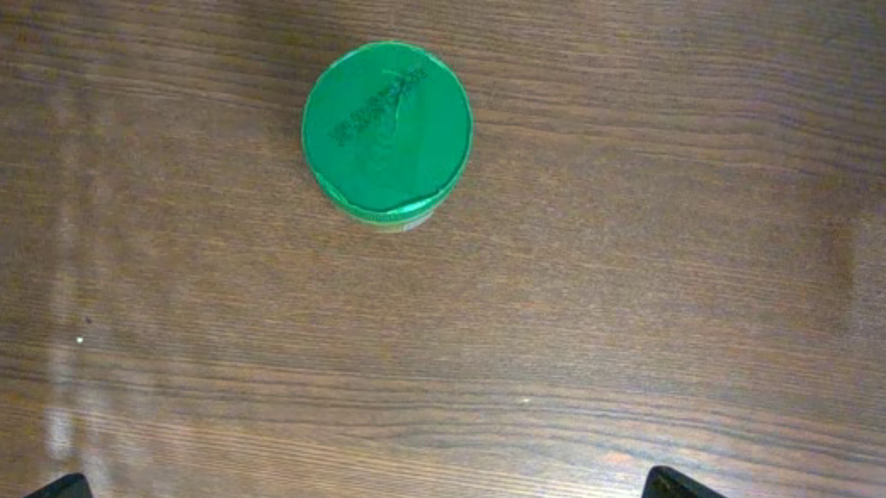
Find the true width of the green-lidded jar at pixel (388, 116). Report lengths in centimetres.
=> approx. 6.5 cm
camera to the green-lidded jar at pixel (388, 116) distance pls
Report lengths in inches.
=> approx. 8.3 in
